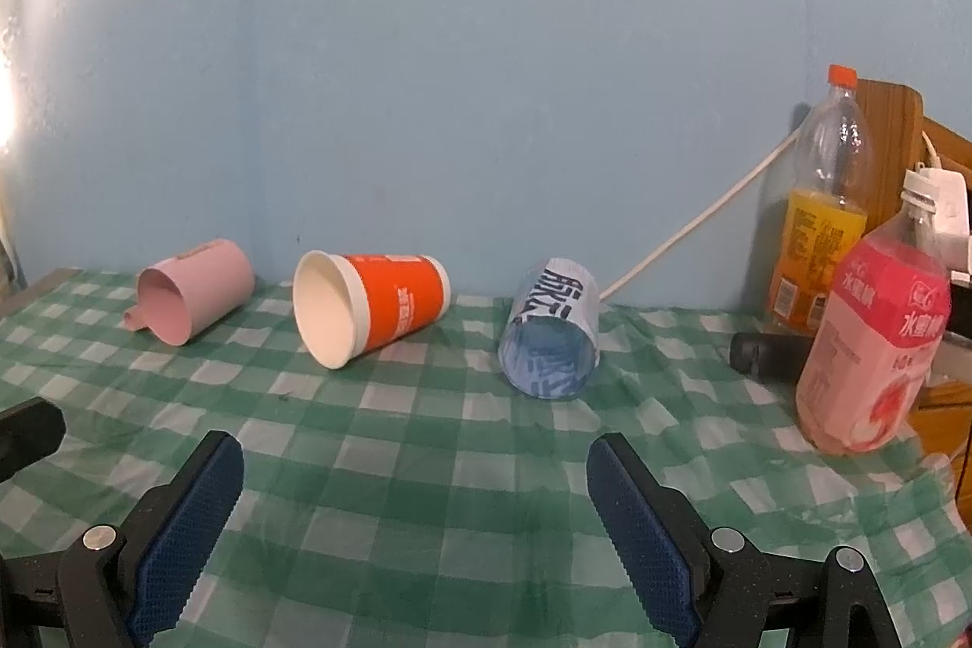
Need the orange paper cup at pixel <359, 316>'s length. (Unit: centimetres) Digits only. 12.2
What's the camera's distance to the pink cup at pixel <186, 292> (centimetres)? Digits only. 36.5
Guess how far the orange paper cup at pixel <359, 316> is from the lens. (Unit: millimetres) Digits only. 332
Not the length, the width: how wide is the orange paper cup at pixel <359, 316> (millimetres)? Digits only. 71
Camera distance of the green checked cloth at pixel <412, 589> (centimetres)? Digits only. 19.8
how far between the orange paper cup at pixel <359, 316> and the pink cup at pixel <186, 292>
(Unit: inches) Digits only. 6.1
